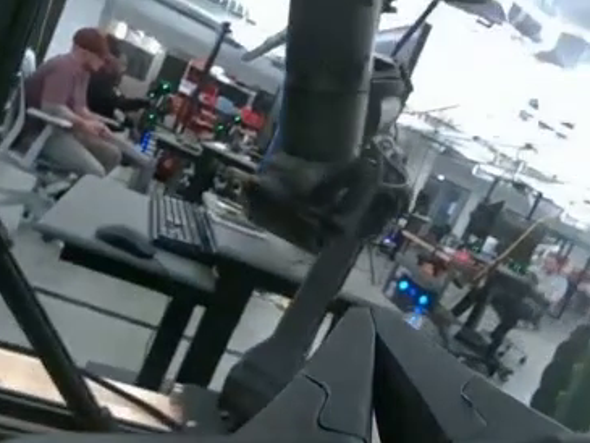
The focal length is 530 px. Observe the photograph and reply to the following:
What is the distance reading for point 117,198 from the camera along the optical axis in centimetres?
131.1

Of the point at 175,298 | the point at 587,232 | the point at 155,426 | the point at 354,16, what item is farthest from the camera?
the point at 587,232

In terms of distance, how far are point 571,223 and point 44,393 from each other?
4.858 m

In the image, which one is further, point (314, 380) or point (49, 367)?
point (49, 367)

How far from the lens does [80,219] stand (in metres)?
1.068

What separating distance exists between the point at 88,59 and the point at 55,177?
2.446 feet

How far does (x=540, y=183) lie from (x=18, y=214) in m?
4.127

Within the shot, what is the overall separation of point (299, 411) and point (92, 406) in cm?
53.3

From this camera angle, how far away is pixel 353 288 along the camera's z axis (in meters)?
1.223

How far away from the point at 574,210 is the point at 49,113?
4222 mm

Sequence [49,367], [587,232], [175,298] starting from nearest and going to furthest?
[49,367], [175,298], [587,232]

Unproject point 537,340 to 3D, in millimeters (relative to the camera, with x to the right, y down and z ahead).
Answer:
(2220, 1087, 4664)

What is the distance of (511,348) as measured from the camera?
15.250ft

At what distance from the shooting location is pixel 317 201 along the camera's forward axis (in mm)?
377

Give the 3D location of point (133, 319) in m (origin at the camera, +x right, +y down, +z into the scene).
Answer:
(-0.844, 0.515, 2.785)

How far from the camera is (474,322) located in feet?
15.507

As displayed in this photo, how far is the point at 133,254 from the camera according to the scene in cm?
101.0

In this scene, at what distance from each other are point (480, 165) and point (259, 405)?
455.7cm

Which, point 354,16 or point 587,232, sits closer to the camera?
point 354,16

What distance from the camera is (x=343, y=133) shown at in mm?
356

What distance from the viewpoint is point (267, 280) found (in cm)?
110.2

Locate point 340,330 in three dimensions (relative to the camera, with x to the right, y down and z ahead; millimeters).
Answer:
(8, 19, 90)

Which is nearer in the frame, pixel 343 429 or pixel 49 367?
pixel 343 429
